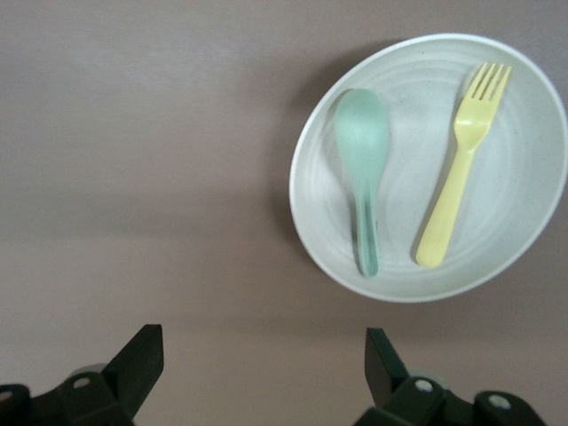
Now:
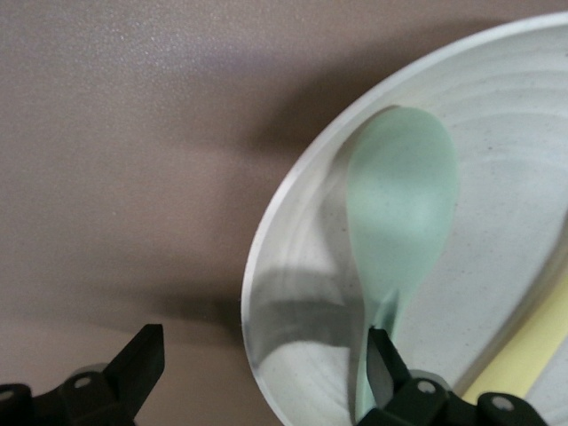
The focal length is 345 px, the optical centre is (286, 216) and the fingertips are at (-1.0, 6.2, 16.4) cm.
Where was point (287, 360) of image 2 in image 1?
[318, 233]
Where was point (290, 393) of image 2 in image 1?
[322, 252]
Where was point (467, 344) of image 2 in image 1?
[414, 212]
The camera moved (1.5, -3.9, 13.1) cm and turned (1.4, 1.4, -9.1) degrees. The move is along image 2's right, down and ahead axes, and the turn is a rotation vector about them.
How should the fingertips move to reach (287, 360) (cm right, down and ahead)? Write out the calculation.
Match in image 1: (318, 233)
Lens distortion: small
Without the rotation = (318, 233) rotated by (-1.4, -1.4, 9.1) degrees = (306, 246)
Disparity in y = 246 - 360 = -114 px
Pixels from centre = 246 - 216 = 30 px
Depth = (focal length · move down - pixels from centre · move ahead) / disparity = (345 · (-3.9) - 30 · 13.1) / (-114) = (-1345.5 - 393) / (-114) = -1738.5 / (-114) = 15.2 cm
Right of the camera = (x - centre x) · depth / focal length = (287 - 286) · 15.2 / 345 = 0.0 cm
Down from the camera = (y - centre y) · depth / focal length = (360 - 216) · 15.2 / 345 = 6.3 cm
Offset = (right, down, depth) - fingertips = (0.0, 6.3, 15.2) - (-1.0, 6.2, 16.4) = (1.0, 0.1, -1.2) cm
Is that point where the fingertips would close? yes
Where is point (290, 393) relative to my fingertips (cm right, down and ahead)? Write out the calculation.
Match in image 1: (322, 252)
Lens distortion: small
Without the rotation = (322, 252) rotated by (-1.4, -1.4, 9.1) degrees = (307, 265)
Disparity in y = 265 - 393 = -128 px
Pixels from centre = 265 - 216 = 49 px
Depth = (focal length · move down - pixels from centre · move ahead) / disparity = (345 · (-3.9) - 49 · 13.1) / (-128) = (-1345.5 - 641.9) / (-128) = -1987.4 / (-128) = 15.5 cm
Right of the camera = (x - centre x) · depth / focal length = (290 - 286) · 15.5 / 345 = 0.2 cm
Down from the camera = (y - centre y) · depth / focal length = (393 - 216) · 15.5 / 345 = 8.0 cm
Offset = (right, down, depth) - fingertips = (0.2, 8.0, 15.5) - (-1.0, 6.2, 16.4) = (1.2, 1.8, -0.9) cm
Is that point where the fingertips would close? maybe
